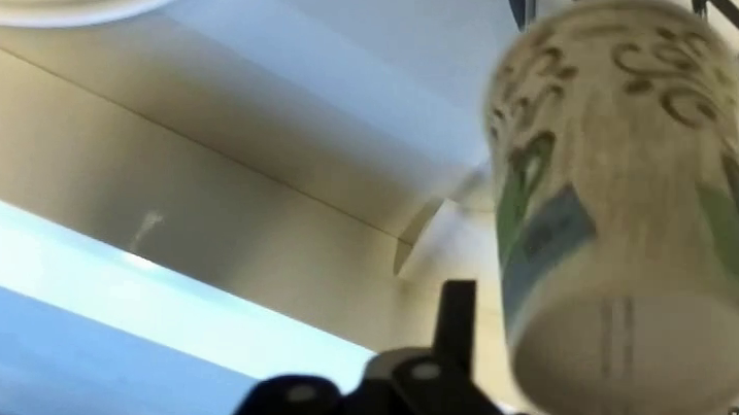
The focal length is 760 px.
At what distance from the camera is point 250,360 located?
569 millimetres

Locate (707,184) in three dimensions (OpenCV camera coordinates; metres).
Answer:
(0.081, -0.006, 0.173)

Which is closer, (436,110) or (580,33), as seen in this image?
(580,33)

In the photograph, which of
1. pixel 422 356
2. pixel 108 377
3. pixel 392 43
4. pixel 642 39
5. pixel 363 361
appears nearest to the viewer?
pixel 422 356

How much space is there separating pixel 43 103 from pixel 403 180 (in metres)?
0.228

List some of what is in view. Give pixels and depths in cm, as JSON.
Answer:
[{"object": "patterned paper cup", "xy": [625, 167], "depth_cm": 17.7}]

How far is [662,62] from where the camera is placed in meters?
0.203

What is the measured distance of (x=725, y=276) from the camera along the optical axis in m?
0.156

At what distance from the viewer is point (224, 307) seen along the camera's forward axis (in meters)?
0.518

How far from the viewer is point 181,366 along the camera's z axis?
0.601 meters

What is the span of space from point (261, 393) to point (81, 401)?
62.7 centimetres

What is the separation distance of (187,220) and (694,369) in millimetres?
400

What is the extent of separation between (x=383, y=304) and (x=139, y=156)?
19.0 cm

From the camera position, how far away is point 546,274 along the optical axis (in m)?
0.169

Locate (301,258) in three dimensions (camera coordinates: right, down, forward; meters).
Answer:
(-0.046, 0.036, 0.539)

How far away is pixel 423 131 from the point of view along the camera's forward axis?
495mm

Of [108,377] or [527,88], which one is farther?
[108,377]

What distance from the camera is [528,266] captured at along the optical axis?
6.98 inches
